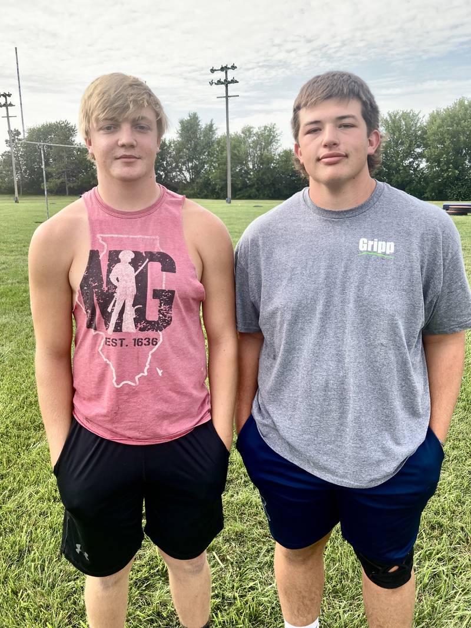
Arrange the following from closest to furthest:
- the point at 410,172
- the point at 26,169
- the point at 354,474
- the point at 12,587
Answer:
1. the point at 354,474
2. the point at 12,587
3. the point at 26,169
4. the point at 410,172

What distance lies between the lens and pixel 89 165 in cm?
197

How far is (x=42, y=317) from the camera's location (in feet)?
5.27

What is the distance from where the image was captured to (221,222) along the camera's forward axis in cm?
167

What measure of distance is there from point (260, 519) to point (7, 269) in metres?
7.77

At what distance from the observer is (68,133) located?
26.4 metres

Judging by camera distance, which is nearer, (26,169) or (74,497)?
(74,497)

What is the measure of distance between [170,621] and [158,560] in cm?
35

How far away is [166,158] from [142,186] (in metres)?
57.0

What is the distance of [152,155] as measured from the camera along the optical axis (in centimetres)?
159

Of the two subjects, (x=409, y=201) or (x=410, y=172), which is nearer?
(x=409, y=201)

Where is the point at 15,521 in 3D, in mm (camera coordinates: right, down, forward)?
(-1239, 1168, 2602)

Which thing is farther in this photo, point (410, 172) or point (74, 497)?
point (410, 172)

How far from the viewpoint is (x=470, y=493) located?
9.25ft

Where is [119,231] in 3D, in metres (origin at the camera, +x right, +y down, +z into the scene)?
(-0.39, -0.28, 1.55)

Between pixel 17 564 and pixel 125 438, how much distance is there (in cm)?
133

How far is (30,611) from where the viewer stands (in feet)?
6.87

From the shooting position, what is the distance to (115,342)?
60.3 inches

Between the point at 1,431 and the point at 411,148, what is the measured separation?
5502 centimetres

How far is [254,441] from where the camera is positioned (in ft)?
5.78

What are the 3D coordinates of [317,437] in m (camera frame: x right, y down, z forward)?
(0.28, 0.42, 1.57)

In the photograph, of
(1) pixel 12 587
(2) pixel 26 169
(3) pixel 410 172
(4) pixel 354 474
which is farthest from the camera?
(3) pixel 410 172

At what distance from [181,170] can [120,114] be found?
60.6 metres
